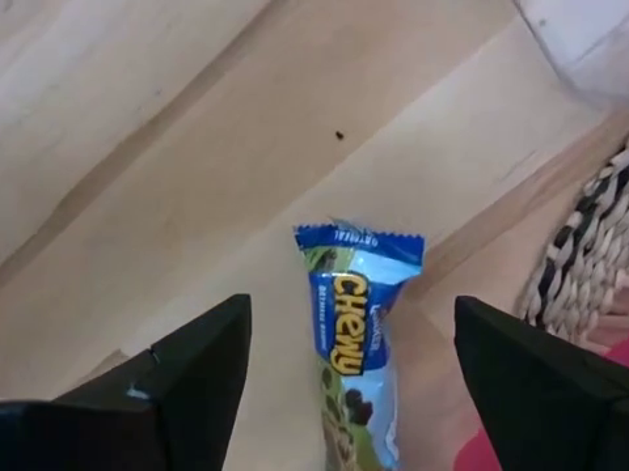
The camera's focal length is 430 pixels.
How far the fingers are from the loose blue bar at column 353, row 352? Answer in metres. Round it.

0.03 meters

